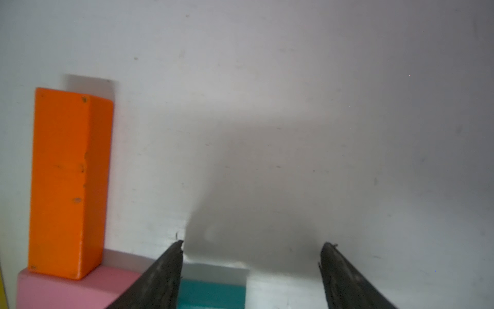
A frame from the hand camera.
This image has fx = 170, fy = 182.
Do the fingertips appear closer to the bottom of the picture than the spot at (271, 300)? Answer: No.
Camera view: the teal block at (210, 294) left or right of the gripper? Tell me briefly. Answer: Easy: left.
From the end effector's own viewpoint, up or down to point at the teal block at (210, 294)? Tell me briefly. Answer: Down, in its own frame.
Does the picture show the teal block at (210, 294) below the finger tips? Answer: Yes.
